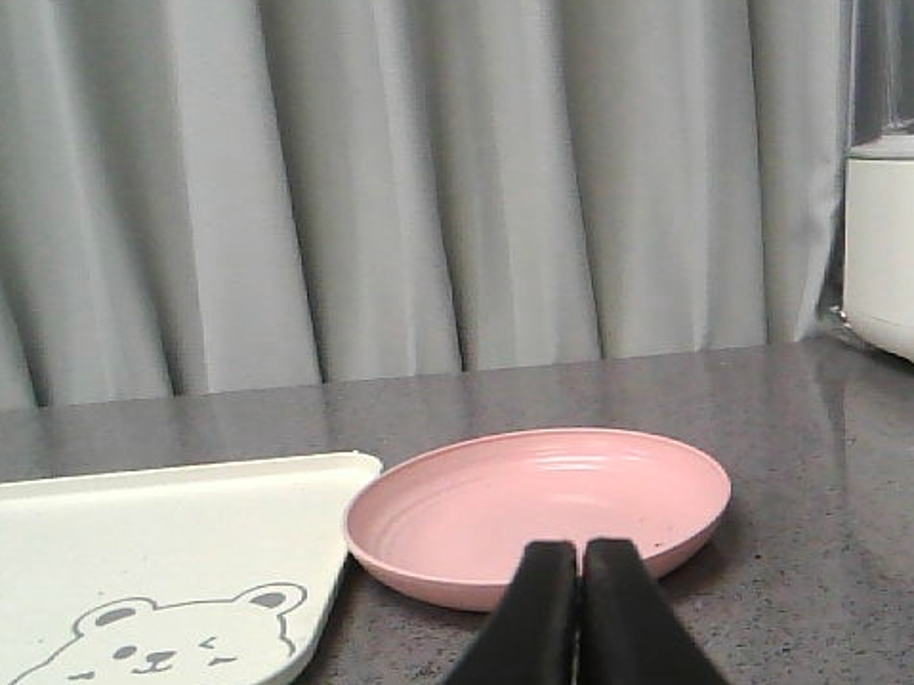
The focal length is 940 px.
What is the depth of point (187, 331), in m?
0.85
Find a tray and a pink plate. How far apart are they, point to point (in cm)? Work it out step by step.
Tray: at (155, 594), depth ≈ 45.9 cm
Pink plate: at (439, 527), depth ≈ 50.1 cm
Gap in the image plane ≈ 13.2 cm
Depth gap = 50.1 - 45.9 = 4.2 cm
Straight-line distance = √(gap in the image plane² + depth gap²) = √(13.2² + 4.2²) = 13.9 cm
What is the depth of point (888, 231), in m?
0.71
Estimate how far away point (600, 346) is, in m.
0.87
